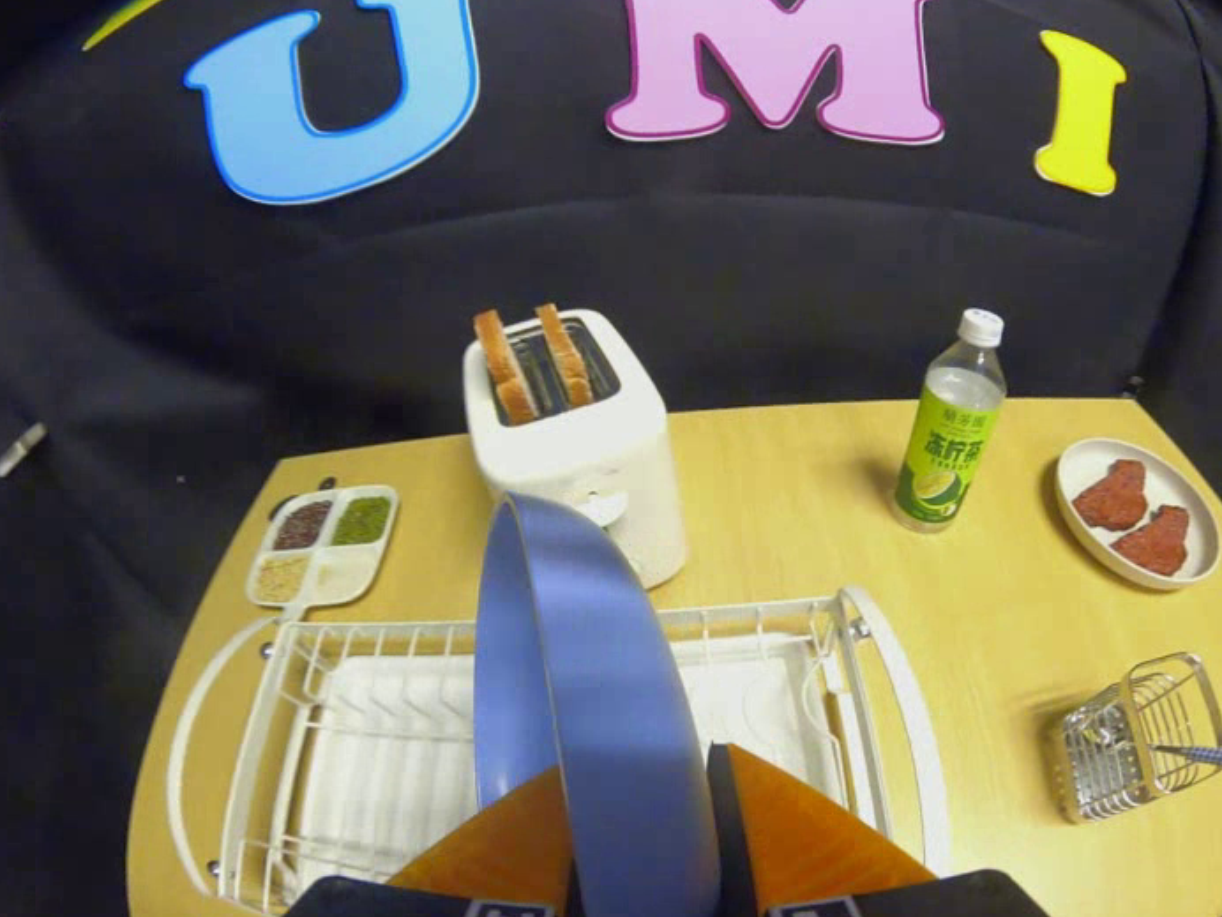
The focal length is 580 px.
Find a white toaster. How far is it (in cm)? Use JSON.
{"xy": [581, 456], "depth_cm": 33.0}
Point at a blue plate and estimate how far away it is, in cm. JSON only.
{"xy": [581, 700], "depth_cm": 9.6}
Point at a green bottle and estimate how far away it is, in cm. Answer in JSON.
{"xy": [959, 409], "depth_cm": 37.2}
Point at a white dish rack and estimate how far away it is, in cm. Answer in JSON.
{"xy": [354, 771], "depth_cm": 32.7}
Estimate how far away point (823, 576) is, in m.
0.446
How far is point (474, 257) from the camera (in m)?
0.501
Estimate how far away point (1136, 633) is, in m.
0.369
